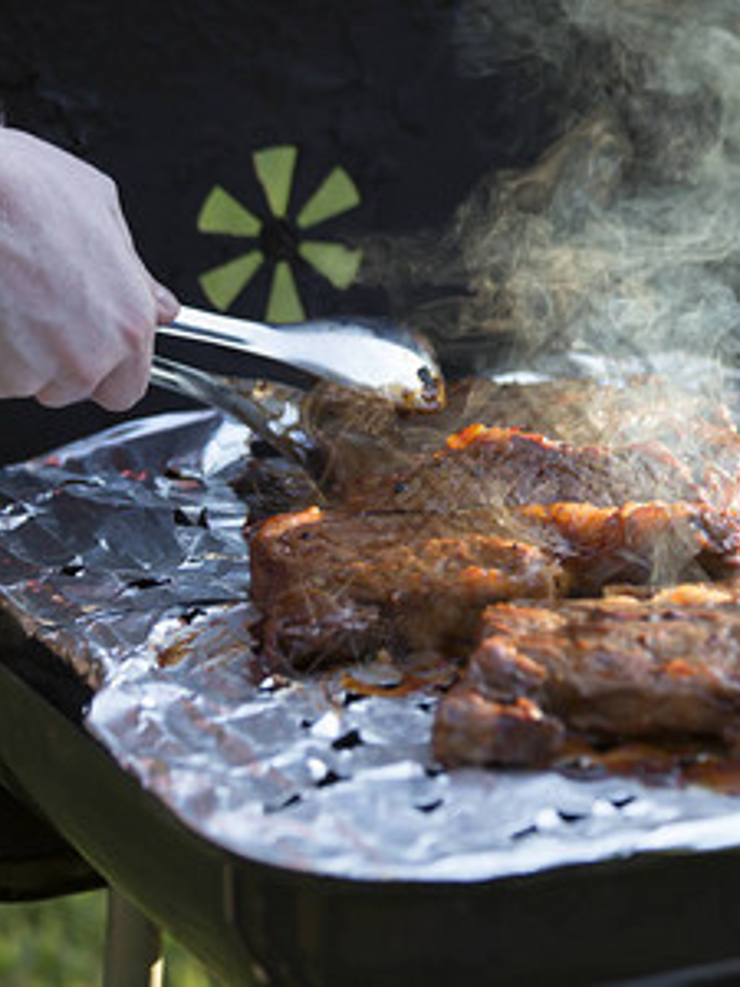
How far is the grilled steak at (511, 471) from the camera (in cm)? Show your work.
Endpoints: (328, 468), (739, 461)
Real span ≈ 16.5 cm
Span in pixels = √((739 − 328)² + (468 − 461)²) = 411 px
Focal length ≈ 3670 px
Depth = focal length × real span / span in pixels = 3670 × 16.5 / 411 = 147.3 cm
